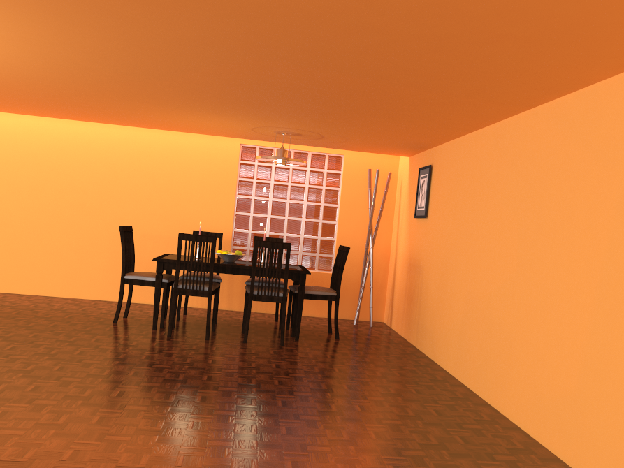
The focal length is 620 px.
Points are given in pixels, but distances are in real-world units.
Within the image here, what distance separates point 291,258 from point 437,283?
2025mm

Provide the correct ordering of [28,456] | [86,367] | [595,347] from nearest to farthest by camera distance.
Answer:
[28,456] → [595,347] → [86,367]

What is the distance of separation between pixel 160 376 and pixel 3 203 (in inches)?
139

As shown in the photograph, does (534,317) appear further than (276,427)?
Yes

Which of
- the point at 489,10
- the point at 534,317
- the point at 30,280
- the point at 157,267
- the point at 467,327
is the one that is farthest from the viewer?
the point at 30,280

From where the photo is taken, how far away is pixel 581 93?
2919 mm

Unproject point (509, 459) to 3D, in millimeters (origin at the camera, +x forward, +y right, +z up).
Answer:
(2713, 872, -1000)

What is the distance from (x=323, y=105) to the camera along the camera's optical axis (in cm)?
392

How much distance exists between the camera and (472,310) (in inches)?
159

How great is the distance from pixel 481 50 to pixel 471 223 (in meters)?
1.90

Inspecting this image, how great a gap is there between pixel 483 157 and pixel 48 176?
14.1 feet

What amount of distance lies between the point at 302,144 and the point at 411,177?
43.2 inches

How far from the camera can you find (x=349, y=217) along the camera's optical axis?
256 inches

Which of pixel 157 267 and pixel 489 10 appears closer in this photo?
pixel 489 10

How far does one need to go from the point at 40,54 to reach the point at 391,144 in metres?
2.95

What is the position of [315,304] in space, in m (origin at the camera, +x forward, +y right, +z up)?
(6.48, 0.04, -0.74)

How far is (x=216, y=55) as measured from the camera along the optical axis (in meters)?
2.97

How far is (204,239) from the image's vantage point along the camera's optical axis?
470 cm

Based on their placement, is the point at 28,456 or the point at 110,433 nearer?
the point at 28,456

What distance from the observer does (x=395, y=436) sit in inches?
114

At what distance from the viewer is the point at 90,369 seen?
11.8 feet

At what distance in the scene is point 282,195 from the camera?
21.1 ft

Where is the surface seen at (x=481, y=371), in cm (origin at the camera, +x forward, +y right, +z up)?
(379, 105, -85)
